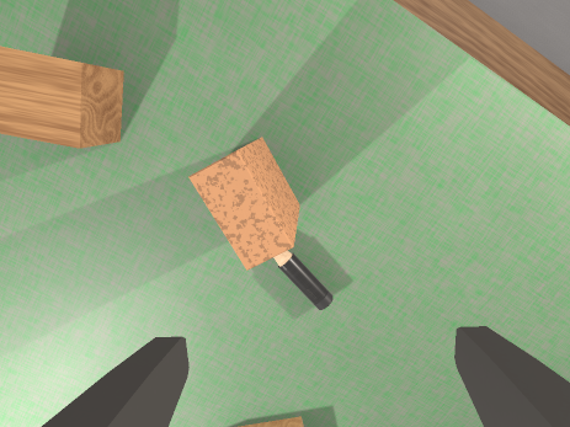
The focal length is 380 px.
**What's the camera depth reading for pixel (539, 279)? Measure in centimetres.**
31.0 centimeters

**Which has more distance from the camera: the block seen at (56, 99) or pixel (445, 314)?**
Pixel (445, 314)

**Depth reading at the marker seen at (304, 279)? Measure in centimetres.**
30.8 centimeters

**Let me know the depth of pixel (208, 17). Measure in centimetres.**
27.8 centimeters

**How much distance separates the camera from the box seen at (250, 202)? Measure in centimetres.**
20.9 centimeters

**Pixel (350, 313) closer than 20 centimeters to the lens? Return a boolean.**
False

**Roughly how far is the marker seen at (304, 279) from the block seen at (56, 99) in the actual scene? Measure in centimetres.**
21.0 centimeters

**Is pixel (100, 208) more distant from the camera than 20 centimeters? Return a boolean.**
True

